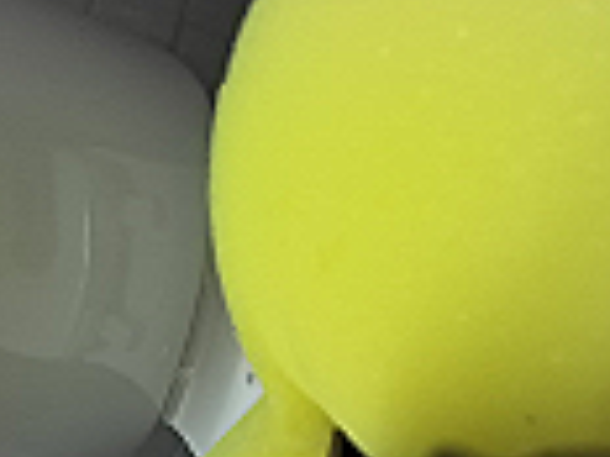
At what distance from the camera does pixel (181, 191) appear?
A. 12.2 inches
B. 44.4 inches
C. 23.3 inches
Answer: A
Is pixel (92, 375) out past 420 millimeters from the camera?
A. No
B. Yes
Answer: A
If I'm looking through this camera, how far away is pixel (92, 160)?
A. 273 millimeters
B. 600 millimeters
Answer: A
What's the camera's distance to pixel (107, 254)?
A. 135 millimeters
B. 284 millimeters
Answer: B
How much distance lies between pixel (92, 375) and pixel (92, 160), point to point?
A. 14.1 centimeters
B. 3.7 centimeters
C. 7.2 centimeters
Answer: A
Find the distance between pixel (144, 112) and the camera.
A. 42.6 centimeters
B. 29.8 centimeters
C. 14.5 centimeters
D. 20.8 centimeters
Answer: B
